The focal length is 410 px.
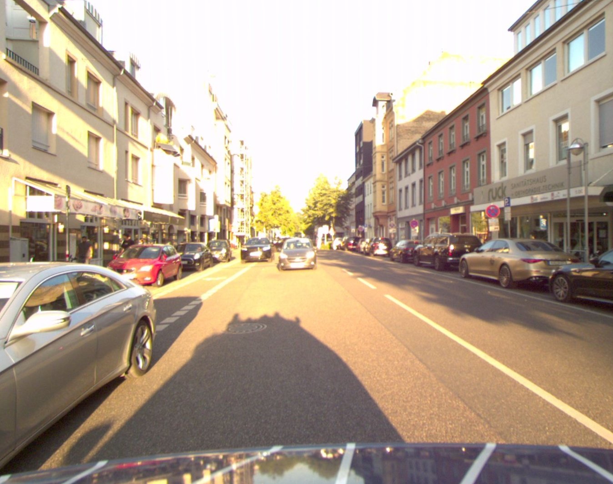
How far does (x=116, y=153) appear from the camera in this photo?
22.9 meters

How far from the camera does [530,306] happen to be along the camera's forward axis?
355 inches

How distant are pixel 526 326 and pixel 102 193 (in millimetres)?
20073

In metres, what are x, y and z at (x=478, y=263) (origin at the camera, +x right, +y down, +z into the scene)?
(5.81, 0.72, 13.32)

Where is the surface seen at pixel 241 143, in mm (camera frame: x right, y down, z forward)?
(-9316, -14804, 63720)

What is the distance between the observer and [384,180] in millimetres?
47265

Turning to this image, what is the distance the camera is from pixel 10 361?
2870 mm

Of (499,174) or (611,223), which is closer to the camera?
(611,223)

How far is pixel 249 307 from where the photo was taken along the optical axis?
32.8 ft

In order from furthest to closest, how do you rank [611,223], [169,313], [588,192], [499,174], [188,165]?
[188,165], [499,174], [611,223], [588,192], [169,313]

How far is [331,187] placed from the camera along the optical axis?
57588 millimetres

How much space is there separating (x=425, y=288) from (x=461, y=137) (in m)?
17.0

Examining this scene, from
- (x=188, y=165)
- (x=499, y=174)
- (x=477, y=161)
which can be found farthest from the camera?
(x=188, y=165)

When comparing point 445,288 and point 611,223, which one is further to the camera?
point 611,223

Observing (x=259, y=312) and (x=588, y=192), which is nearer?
(x=259, y=312)

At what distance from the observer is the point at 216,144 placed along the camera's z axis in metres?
50.8

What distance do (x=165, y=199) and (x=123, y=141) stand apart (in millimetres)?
6122

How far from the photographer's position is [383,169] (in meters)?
49.7

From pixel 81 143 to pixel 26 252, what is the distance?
21.8 ft

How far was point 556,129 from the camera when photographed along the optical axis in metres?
16.1

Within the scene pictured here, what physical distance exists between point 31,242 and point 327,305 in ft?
43.0

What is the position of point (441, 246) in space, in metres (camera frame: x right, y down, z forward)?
(6.16, 0.22, 18.02)

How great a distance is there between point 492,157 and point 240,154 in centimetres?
4795
